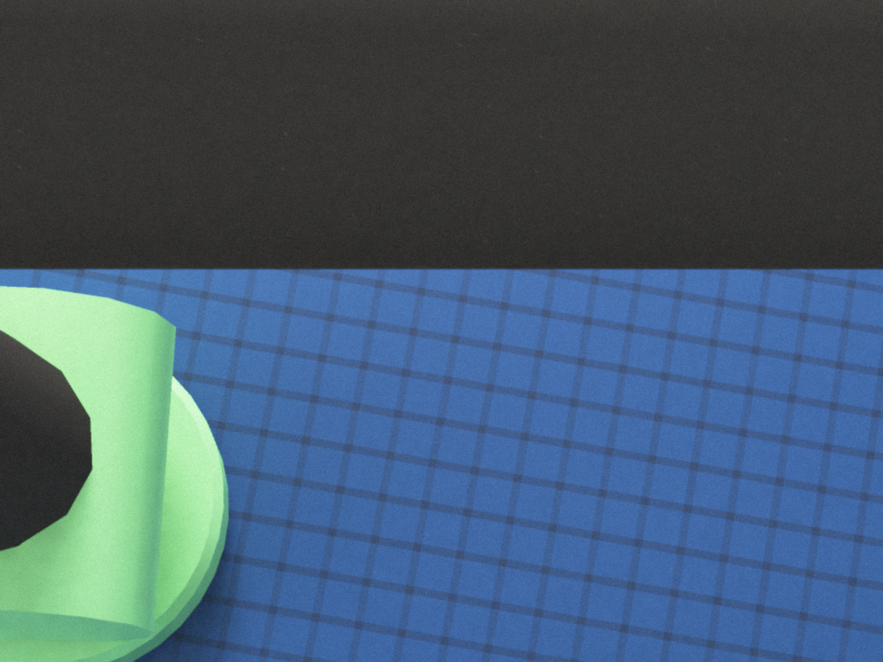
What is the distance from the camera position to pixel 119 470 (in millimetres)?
879

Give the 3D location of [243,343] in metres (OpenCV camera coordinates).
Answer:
(-0.085, 0.005, 1.027)

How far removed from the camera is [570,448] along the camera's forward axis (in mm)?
1018

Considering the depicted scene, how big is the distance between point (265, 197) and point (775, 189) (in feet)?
0.355

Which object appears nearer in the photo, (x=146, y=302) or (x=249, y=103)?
(x=249, y=103)

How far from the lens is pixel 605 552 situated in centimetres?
100.8

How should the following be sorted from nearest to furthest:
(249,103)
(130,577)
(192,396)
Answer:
(249,103) → (130,577) → (192,396)

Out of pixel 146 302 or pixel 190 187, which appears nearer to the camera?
pixel 190 187

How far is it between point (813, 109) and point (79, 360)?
1.422ft

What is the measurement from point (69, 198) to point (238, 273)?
554 millimetres

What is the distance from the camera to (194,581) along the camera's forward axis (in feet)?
3.183

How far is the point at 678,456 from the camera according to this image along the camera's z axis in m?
1.017

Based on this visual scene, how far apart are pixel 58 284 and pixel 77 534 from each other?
197mm

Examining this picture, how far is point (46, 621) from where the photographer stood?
34.55 inches

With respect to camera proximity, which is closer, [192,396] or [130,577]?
[130,577]

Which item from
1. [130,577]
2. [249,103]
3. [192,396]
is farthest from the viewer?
[192,396]

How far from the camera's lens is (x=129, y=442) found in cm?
88.5

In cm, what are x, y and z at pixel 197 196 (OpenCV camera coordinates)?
(-4.9, -2.7, 48.5)

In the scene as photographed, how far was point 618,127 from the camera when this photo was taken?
1.617 feet

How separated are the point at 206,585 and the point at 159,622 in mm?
33

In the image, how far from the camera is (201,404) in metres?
1.021

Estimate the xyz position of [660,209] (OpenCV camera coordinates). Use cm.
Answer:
(4.6, -2.6, 50.5)
